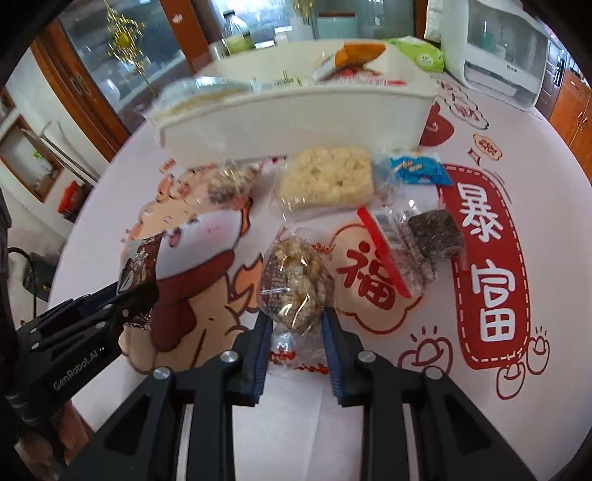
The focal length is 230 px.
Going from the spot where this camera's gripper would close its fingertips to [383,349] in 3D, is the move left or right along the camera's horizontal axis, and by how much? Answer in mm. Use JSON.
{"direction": "right", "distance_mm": 59}

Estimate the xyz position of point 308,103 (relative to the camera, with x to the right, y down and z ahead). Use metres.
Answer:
(0.011, -0.131, 0.165)

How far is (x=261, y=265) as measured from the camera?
0.185 metres

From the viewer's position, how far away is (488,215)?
0.163m

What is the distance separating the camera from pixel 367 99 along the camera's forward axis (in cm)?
15.1

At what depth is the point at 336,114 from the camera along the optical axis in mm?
173

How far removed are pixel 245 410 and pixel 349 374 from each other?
11.2 centimetres

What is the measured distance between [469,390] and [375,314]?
4.06 inches

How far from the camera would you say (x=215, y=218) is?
0.217m

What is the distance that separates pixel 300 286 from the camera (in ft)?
0.381

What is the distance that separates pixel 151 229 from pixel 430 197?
1.008ft

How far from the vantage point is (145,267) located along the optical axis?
0.487 ft

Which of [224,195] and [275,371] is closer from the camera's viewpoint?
[275,371]

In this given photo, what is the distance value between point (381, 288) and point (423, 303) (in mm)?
35

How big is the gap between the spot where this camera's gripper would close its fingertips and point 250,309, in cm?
5.5

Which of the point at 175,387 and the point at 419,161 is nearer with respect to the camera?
the point at 175,387

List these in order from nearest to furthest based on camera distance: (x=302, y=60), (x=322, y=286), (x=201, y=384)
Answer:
(x=201, y=384) < (x=322, y=286) < (x=302, y=60)

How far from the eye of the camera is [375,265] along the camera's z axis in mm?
167

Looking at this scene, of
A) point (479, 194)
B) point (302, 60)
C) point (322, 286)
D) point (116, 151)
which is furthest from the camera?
point (116, 151)

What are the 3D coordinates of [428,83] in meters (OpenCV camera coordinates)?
(0.125, -0.162, 0.140)

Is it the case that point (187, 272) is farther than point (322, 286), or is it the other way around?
point (187, 272)

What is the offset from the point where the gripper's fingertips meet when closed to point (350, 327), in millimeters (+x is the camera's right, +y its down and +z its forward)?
(37, 15, 22)

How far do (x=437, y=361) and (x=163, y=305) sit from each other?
0.237 metres

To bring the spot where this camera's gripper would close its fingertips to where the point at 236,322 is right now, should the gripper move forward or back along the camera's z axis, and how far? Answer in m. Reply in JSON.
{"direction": "forward", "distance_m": 0.037}

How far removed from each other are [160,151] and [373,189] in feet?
1.194

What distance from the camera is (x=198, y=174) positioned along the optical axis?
0.257 meters

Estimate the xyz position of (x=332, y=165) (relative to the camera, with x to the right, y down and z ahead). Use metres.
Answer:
(0.030, -0.075, 0.180)
